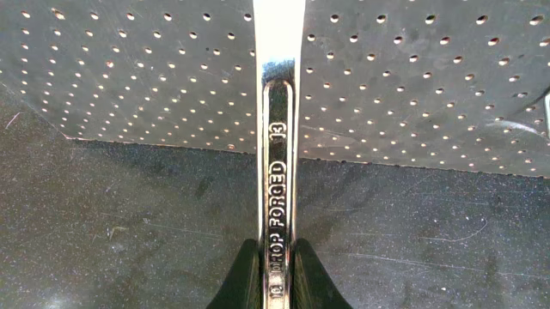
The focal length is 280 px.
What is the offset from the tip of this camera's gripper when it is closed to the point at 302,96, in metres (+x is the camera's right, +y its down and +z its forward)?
(0.026, -0.082, 0.123)

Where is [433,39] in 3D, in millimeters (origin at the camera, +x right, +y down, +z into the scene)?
(96, -68, 162)

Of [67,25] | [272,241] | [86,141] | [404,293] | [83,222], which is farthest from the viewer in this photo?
[86,141]

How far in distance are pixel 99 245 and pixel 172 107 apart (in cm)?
15.8

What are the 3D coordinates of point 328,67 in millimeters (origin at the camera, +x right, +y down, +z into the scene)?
(41, -61, 192)

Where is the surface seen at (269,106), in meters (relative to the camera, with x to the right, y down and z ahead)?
(0.000, -0.013, 0.075)

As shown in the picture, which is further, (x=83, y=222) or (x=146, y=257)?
(x=83, y=222)

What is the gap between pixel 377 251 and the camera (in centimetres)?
24.8

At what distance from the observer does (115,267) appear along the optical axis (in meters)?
0.265

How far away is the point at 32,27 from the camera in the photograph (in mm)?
202

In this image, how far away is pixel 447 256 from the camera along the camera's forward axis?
0.240m

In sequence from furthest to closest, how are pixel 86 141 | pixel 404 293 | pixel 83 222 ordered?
pixel 86 141
pixel 83 222
pixel 404 293

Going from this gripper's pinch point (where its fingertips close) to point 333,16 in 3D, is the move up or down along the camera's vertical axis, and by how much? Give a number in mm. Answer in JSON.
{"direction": "up", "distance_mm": 116}

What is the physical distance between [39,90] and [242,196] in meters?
0.223

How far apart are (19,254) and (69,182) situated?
3.22 inches

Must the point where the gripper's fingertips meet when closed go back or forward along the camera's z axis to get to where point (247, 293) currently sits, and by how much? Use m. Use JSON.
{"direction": "back", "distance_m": 0.024}

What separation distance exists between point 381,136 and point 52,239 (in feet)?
1.119

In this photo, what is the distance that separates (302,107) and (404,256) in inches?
6.23

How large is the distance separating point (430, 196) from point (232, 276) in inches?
9.88

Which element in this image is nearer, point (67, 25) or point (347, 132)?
point (67, 25)

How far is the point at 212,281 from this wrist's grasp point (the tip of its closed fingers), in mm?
181

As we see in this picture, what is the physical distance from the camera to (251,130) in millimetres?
269

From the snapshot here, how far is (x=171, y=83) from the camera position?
0.755 feet

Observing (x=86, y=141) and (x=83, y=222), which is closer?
(x=83, y=222)

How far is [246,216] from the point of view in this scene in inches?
10.78

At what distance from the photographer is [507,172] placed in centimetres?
26.2

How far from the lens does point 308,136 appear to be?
263 mm
